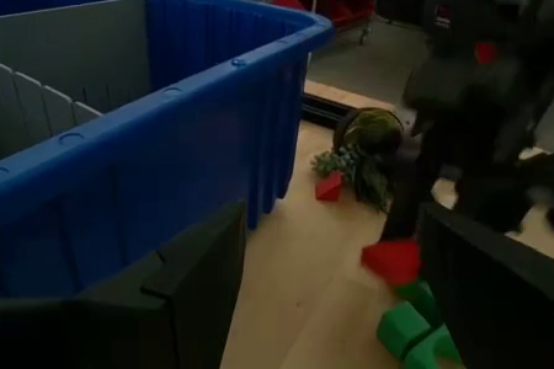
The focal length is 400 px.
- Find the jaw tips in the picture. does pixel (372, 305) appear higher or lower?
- Lower
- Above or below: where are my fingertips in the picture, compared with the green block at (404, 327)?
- Above
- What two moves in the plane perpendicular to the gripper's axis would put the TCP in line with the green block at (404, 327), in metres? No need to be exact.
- Right: 0.08 metres, down: 0.20 metres
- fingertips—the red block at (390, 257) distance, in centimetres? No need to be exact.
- Approx. 19 centimetres
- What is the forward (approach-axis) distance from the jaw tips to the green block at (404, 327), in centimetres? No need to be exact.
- Approx. 16 centimetres
